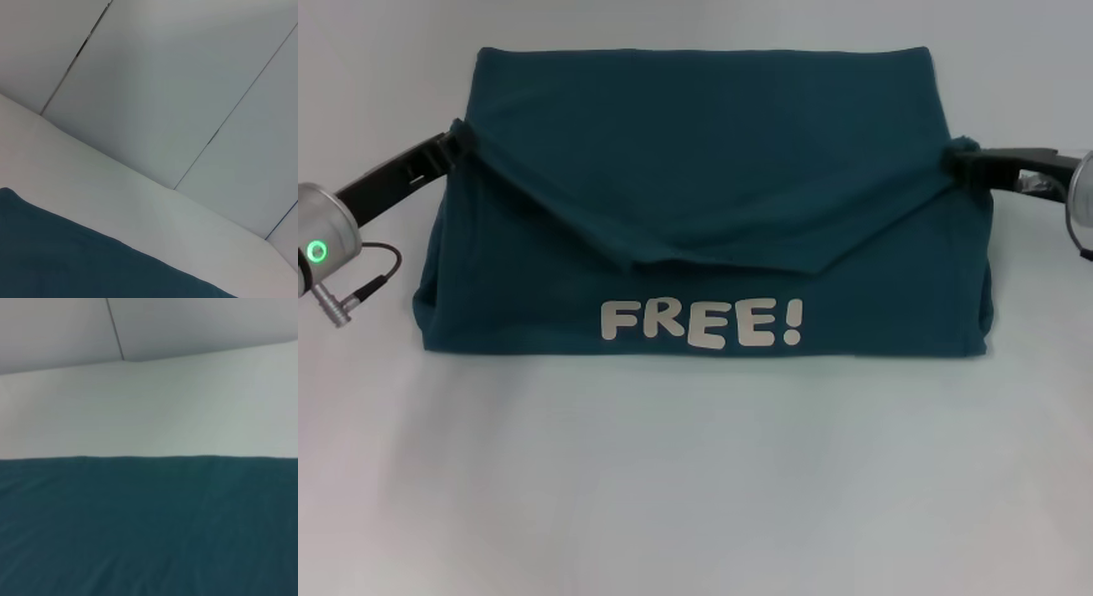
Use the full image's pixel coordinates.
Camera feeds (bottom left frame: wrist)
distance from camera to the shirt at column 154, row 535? I'd estimate 40.4 cm.
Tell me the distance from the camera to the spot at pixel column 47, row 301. Depth: 92.7 cm.
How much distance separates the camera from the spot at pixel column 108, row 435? About 62.4 cm.
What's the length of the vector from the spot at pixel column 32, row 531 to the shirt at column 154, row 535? Roughly 14.3 cm.
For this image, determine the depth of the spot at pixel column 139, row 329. The spot at pixel column 139, row 329 sits about 87.9 cm away.
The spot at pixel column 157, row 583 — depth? 35.0 cm.
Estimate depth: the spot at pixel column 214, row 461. Approximately 49.1 cm.
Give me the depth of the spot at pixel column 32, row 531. 45.8 cm.
